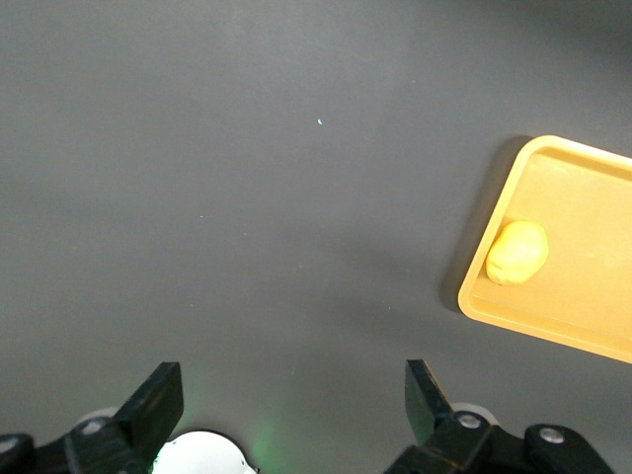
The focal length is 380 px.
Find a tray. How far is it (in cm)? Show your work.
Position in the image: (569, 187)
Edges: (542, 338), (595, 148)
Apparent size = sqrt((595 - 542)^2 + (338 - 148)^2) = 197 px
True size: about 26.9 cm
Distance from the camera = focal length * true size / apparent size = 380 * 26.9 / 197 = 51.9 cm
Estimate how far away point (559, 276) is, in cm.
54.4
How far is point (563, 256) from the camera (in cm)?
53.6
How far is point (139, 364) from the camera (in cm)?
63.5
